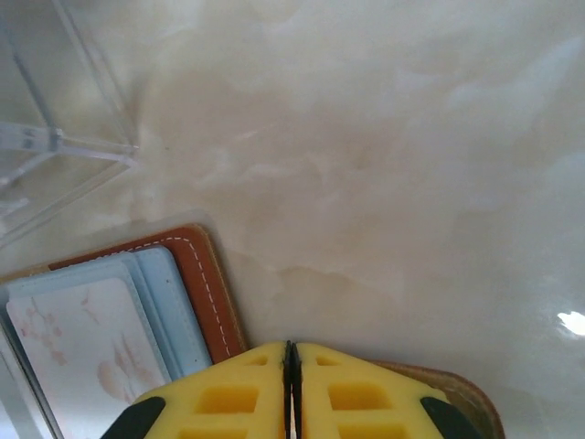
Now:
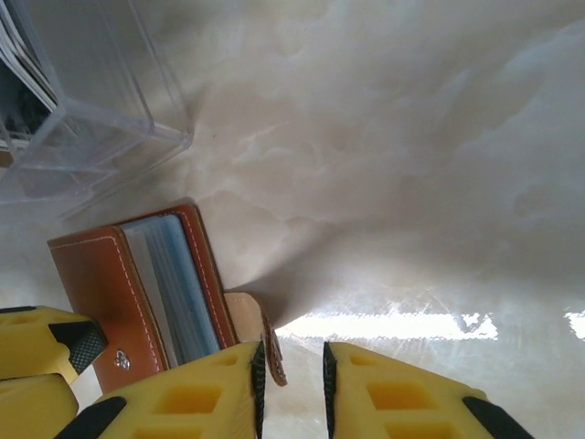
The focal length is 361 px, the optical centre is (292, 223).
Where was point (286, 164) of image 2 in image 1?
[276, 189]
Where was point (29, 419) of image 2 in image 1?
out of view
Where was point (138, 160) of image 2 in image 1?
[62, 183]
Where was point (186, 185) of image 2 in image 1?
[132, 218]
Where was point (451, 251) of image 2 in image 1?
[533, 320]
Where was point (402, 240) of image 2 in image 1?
[456, 301]
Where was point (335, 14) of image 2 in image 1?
out of view
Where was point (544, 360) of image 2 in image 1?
out of view
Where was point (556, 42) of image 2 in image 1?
out of view
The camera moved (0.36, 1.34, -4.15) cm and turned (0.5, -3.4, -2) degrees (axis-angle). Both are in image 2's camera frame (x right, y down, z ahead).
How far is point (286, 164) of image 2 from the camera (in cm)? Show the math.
Match in image 1: (276, 189)
Lens distortion: small
Without the rotation = (276, 189) rotated by (-0.5, 3.4, 2) degrees = (299, 192)
Shift in y = 192 − 164 = 28 px
Pixels from centre = 192 − 223 = -31 px
Depth = (focal length × move down − pixels from centre × move ahead) ÷ shift = (361 × 1.34 − (-31) × (-4.15)) ÷ 28 = (483.74 − 128.65) ÷ 28 = 355.09 ÷ 28 = 12.7 cm
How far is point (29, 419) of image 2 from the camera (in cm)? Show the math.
Match in image 1: out of view, so can't triangulate
Depth ≈ 9.6 cm
